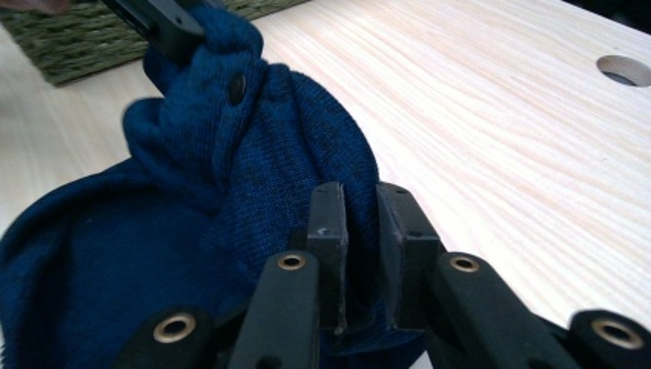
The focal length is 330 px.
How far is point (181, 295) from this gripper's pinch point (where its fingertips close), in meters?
0.122

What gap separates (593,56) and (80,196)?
44.7cm

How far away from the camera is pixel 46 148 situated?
0.817 ft

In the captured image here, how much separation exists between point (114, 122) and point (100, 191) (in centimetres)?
7.7

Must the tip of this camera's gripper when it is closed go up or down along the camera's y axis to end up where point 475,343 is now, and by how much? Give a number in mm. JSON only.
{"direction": "down", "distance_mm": 17}

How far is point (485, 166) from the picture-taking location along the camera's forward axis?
9.31 inches

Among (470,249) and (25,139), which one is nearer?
(470,249)

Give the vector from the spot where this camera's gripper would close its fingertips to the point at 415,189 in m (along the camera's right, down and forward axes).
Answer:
(0.052, -0.003, 0.113)

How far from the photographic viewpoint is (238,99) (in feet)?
0.335

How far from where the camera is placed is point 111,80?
0.299m

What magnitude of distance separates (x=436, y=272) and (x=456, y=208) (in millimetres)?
165

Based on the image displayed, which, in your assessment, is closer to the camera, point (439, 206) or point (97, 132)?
point (439, 206)

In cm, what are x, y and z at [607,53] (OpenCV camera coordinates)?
(27.5, -12.8, 32.3)

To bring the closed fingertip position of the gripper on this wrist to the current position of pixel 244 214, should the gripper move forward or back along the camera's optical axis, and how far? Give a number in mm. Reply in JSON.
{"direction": "back", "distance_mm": 18}

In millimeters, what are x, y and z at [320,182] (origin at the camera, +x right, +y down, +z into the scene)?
(-1, -1, 97)

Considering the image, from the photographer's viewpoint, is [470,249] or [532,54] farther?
[532,54]

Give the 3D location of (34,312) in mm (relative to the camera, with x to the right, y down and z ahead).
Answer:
(-150, 66, 171)

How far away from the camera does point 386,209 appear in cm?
8.4

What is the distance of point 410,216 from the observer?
7.8cm

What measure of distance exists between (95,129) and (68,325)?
0.153m

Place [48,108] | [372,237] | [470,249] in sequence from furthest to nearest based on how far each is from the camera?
[48,108] → [470,249] → [372,237]

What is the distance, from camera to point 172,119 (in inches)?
4.17

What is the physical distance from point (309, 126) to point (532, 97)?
260 millimetres

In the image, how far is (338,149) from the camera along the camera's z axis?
9.7 centimetres

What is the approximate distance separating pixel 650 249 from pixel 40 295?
0.351 metres

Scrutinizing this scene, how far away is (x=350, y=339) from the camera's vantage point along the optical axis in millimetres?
96

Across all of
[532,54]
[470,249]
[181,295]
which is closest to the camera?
[181,295]
